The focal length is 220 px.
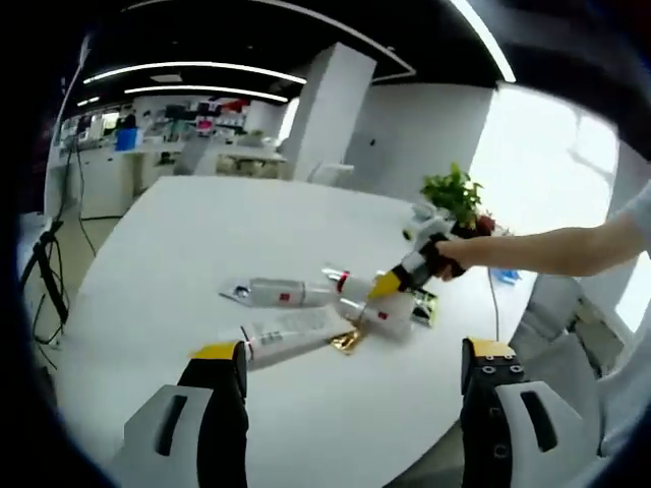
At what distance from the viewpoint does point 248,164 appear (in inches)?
139.71

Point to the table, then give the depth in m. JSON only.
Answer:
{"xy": [183, 234], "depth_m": 0.371}

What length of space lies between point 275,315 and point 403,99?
10.780ft

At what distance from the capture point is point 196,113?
3.005 m

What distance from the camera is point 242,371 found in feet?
0.282

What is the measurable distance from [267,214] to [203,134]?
4619mm

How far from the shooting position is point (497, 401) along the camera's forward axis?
48 millimetres

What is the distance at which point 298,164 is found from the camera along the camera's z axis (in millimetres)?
2516

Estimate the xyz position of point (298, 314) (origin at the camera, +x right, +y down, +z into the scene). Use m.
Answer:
(-0.065, 0.085, 0.273)

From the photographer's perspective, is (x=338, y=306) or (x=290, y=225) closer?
(x=338, y=306)

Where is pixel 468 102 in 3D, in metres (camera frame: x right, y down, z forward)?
(1.471, -1.808, 1.848)

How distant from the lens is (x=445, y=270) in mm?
342

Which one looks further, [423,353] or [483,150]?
[483,150]

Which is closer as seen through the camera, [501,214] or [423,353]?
[423,353]

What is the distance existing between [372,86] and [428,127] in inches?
55.05

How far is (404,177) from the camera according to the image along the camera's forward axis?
8.644 ft

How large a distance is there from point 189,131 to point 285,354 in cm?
513.1

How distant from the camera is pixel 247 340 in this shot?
0.201 metres
